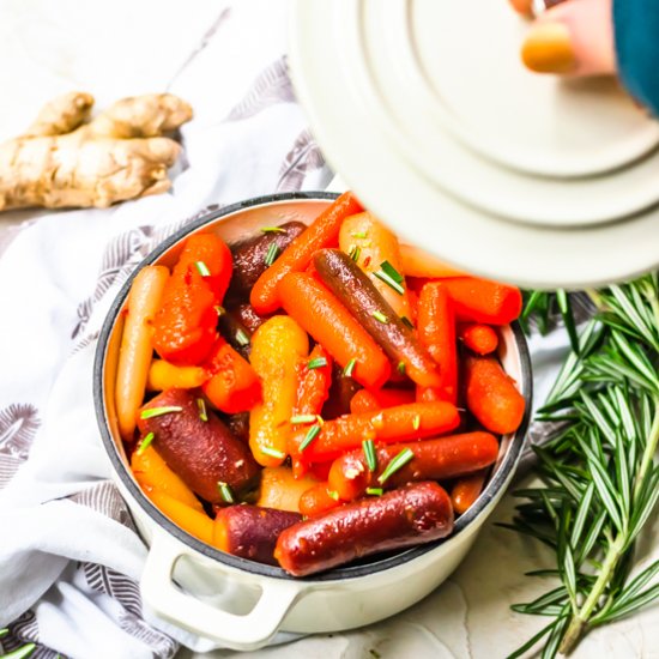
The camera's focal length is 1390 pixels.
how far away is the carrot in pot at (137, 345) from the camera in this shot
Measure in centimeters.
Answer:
about 54.6 centimeters
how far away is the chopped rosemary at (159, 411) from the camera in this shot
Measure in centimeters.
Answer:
about 52.5 centimeters
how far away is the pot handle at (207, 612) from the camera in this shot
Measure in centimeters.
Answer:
about 50.0 centimeters
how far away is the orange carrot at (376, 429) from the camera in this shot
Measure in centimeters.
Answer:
about 51.5 centimeters
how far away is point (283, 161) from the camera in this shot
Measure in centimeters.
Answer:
about 68.4 centimeters
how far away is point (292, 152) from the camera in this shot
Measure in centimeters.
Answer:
about 68.1 centimeters
